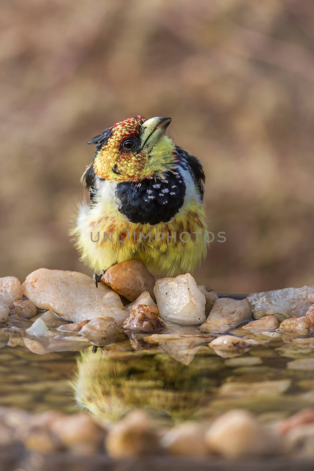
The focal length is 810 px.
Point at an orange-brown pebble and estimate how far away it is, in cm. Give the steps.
Position in the image: (129, 279)
Endpoints: (103, 274), (154, 283)
Apparent size = √((154 - 103)² + (283 - 274)²) = 52 px
True size ≈ 4.1 cm
Depth = focal length × true size / apparent size = 810 × 4.1 / 52 = 63.9 cm
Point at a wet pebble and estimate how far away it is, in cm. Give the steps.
Position in the image: (73, 295)
Endpoints: (24, 281), (126, 312)
Apparent size = √((126 - 24)² + (312 - 281)²) = 107 px
True size ≈ 8.2 cm
Depth = focal length × true size / apparent size = 810 × 8.2 / 107 = 62.1 cm
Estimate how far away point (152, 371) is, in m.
0.507
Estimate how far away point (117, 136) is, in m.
0.659
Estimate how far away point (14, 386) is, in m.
0.477
